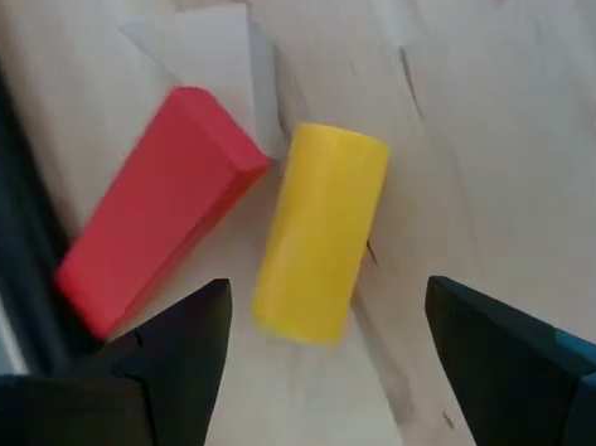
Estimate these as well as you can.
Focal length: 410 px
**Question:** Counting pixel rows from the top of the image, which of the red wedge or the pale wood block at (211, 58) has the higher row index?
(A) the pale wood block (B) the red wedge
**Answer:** (B) the red wedge

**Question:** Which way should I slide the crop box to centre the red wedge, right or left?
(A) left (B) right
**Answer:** (A) left

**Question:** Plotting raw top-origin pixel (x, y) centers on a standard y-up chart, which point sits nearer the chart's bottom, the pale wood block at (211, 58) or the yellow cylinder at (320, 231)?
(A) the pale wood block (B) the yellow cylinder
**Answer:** (A) the pale wood block

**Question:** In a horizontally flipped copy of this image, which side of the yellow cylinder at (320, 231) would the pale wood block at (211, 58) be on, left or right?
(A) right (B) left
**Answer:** (A) right

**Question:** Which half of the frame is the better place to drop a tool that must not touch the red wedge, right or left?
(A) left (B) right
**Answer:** (B) right

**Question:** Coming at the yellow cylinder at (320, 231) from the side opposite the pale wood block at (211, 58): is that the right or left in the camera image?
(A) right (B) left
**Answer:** (A) right

